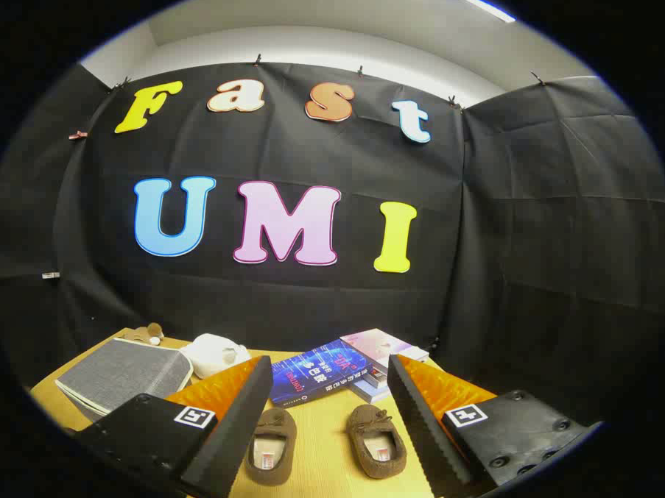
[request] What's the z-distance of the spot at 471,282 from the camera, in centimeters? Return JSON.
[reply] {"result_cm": 92.0}
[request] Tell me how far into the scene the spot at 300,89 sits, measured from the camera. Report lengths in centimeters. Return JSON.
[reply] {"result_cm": 78.3}
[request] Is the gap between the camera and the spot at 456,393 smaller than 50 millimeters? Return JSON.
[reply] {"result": false}
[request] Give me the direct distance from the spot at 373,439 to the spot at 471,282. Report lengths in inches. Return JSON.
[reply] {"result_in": 33.7}
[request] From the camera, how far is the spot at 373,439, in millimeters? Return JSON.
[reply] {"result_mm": 289}
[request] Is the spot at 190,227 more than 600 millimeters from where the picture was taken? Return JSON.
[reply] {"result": true}
